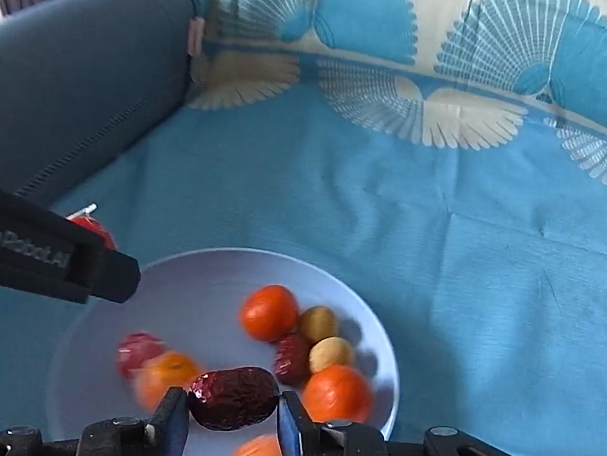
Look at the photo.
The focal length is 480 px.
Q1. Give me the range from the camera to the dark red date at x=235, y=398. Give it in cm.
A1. 12.3

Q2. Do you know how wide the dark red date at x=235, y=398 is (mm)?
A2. 16

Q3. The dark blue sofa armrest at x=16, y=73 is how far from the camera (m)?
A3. 0.369

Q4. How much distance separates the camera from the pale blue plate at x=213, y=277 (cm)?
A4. 32.3

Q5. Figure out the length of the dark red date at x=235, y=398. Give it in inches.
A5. 1.0

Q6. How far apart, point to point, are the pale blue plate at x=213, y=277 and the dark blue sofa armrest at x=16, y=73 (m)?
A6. 0.267

